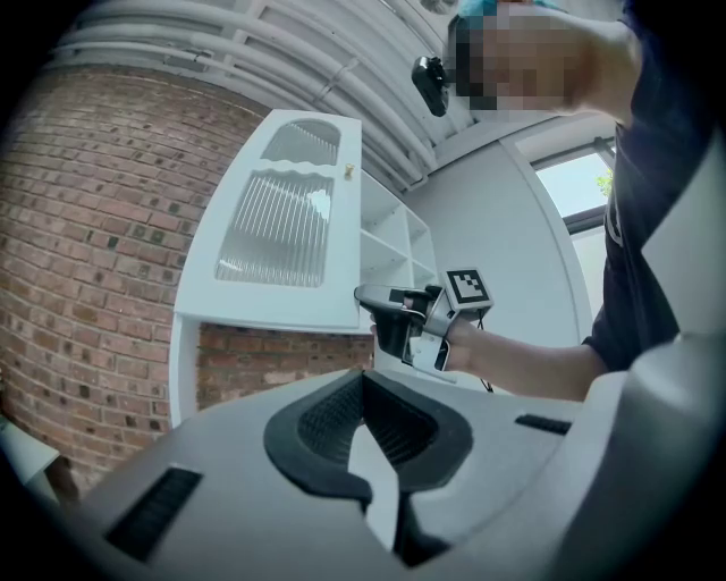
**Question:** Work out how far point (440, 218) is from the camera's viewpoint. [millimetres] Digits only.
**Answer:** 1316

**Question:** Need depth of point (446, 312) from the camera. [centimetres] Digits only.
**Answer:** 19.0

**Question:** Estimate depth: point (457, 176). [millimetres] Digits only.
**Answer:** 1250

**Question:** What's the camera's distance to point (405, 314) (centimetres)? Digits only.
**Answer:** 23.4

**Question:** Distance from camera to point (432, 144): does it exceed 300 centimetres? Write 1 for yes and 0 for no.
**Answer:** 0

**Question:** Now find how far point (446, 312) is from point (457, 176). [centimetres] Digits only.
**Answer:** 165.4

